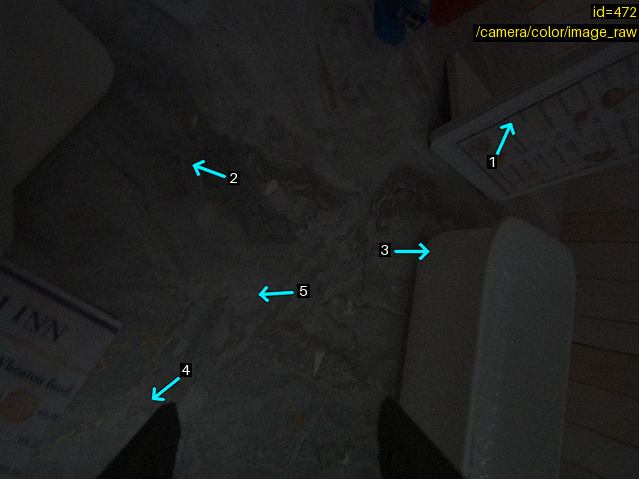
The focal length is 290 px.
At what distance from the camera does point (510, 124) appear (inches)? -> 11.5 inches
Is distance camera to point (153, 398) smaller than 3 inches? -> no
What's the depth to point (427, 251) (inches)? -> 11.8 inches
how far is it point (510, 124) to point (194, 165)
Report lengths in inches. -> 10.9 inches
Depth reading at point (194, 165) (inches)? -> 6.5 inches
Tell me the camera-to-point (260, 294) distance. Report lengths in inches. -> 7.7 inches
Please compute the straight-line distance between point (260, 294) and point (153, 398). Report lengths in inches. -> 3.3 inches
